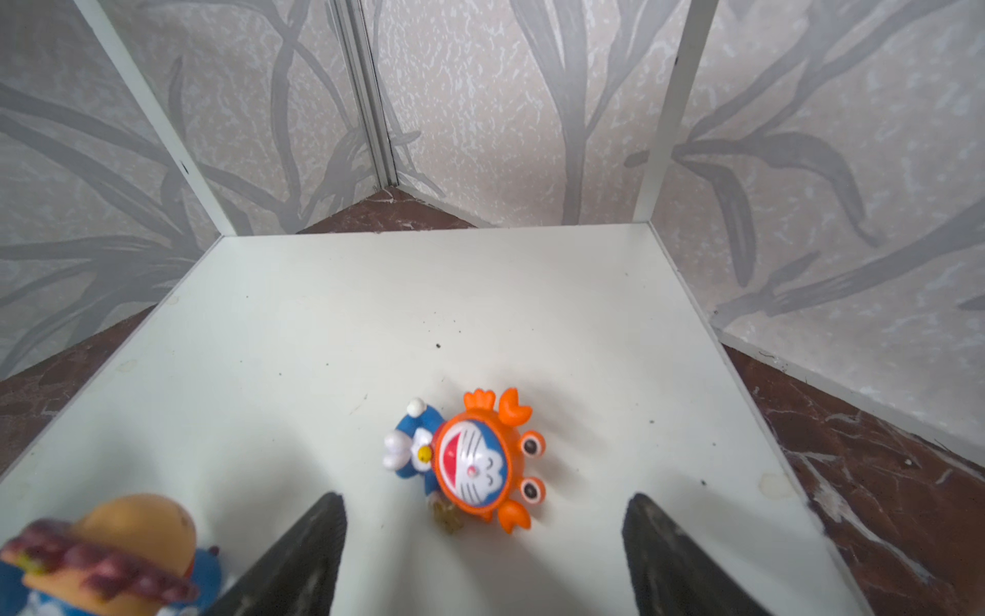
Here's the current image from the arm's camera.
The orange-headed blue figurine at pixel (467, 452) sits 0.5 in from the gripper's fingertips.
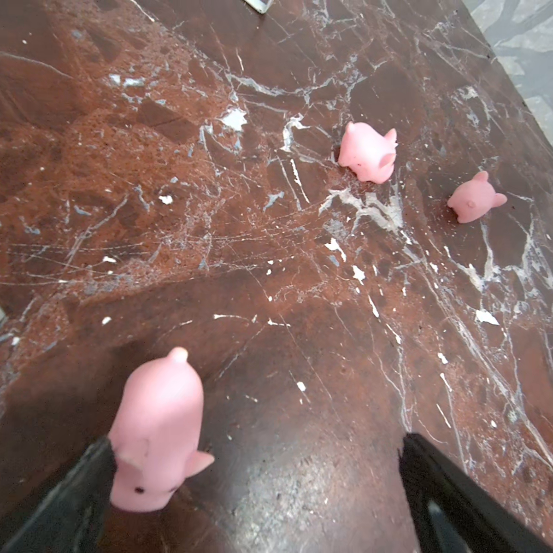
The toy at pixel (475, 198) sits 11.1 in from the gripper's fingertips.
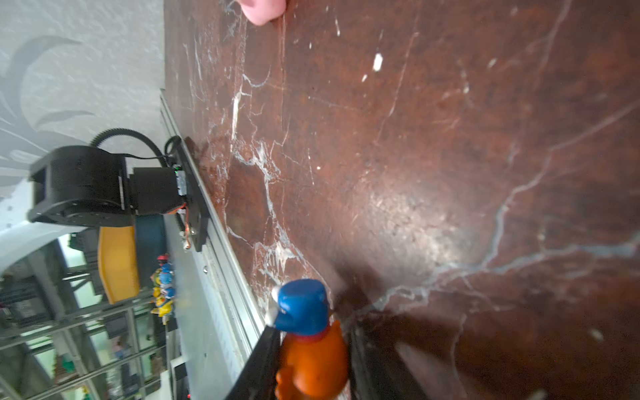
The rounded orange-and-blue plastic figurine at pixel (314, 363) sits 0.8 in from the gripper's fingertips.
